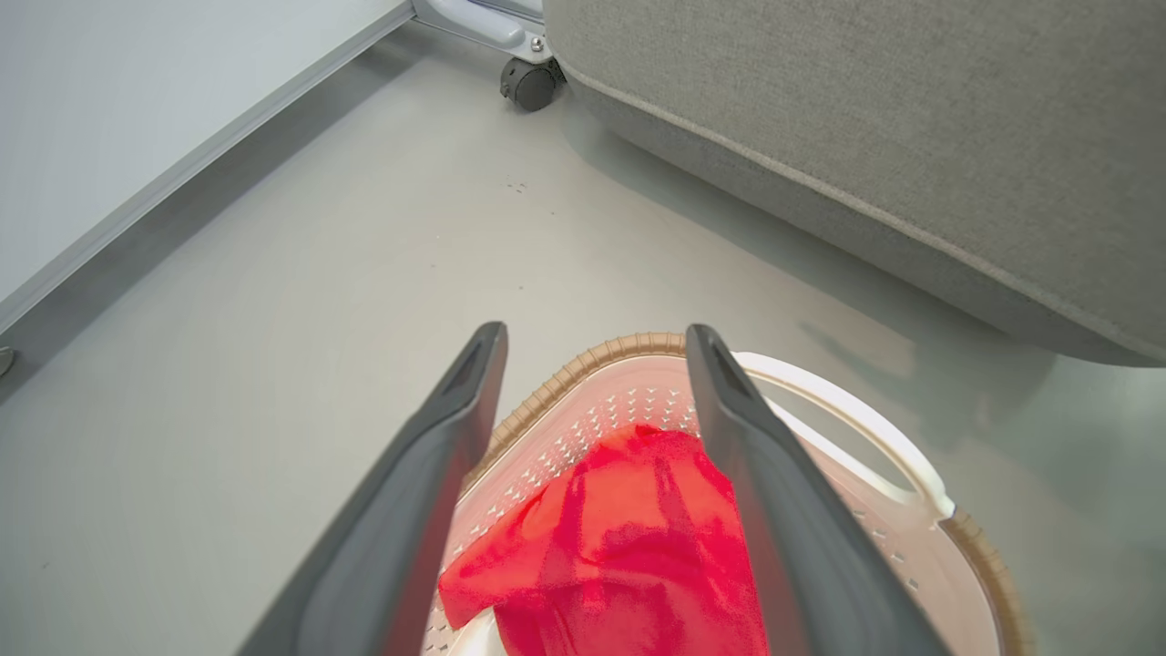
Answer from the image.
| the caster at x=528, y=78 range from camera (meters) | 0.50 |
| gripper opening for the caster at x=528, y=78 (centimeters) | 6 |
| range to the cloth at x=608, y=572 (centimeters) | 23 |
